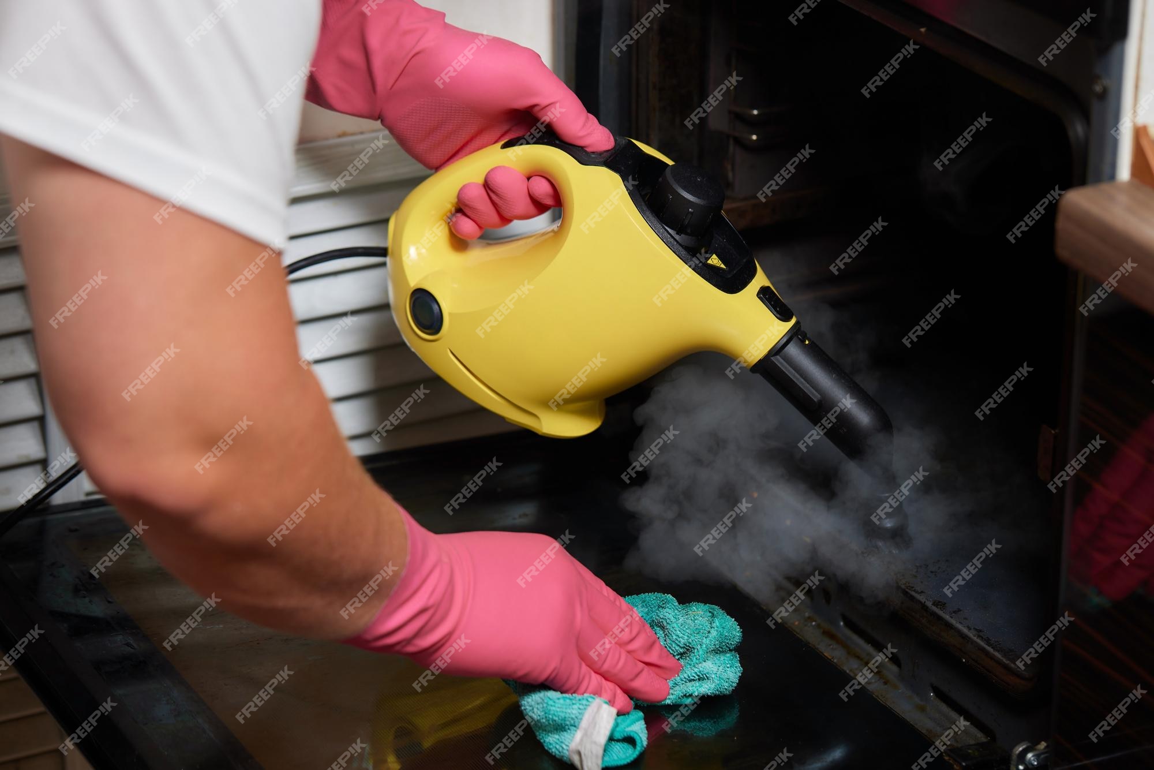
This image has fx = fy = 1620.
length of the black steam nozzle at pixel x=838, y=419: 0.151 metres.
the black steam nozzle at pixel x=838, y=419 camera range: 1.048 metres.
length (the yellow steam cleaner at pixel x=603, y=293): 0.344 metres.
